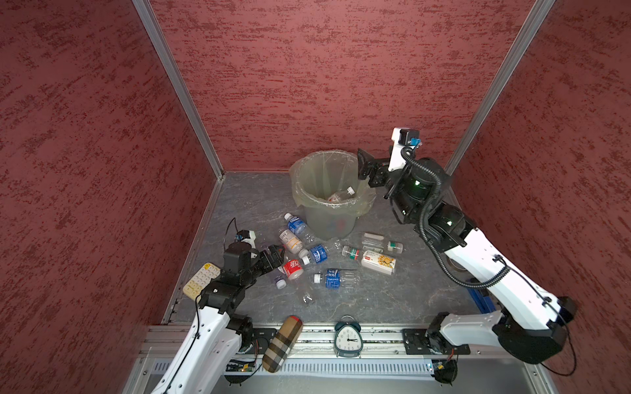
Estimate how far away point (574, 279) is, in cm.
63.4
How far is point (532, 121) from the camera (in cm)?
77.0
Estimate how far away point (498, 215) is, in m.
0.915
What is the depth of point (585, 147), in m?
0.612
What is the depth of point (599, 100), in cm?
58.1
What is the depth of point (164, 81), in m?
0.846
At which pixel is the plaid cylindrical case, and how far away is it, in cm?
(278, 349), 71.3 cm
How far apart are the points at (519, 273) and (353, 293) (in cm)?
54.8
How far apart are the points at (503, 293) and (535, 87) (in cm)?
70.4
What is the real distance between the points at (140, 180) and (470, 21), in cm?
114.3
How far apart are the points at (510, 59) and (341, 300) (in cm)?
101.8
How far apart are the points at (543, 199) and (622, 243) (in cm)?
21.5
